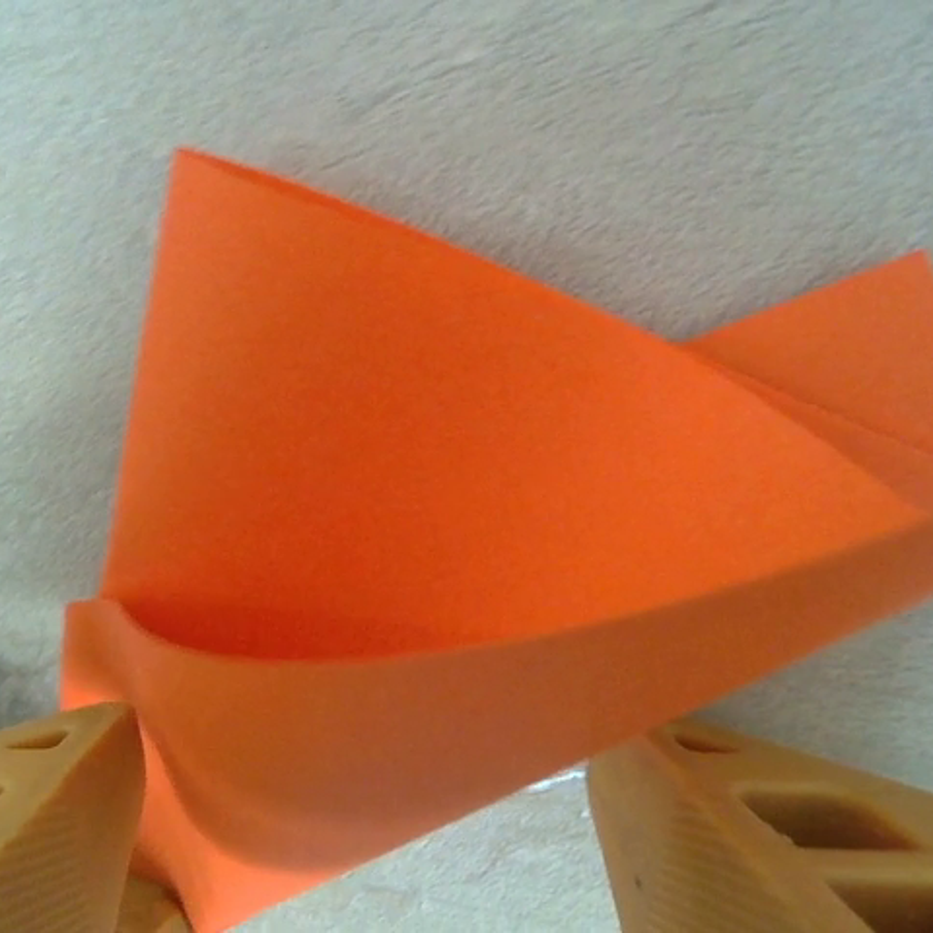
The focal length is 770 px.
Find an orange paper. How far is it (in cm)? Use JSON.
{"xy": [455, 529], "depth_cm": 7.8}
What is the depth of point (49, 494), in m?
0.103
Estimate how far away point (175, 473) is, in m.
0.088
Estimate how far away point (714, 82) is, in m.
0.063
